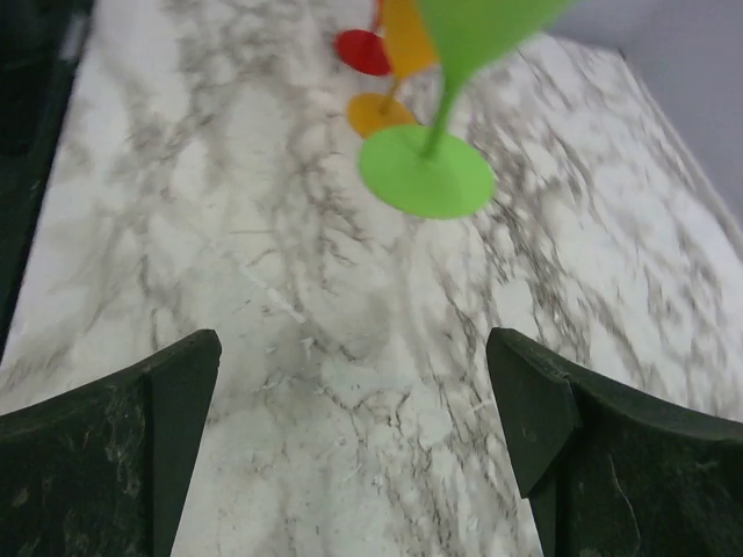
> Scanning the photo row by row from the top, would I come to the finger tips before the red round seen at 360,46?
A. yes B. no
B
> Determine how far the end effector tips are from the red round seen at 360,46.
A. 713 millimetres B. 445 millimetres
B
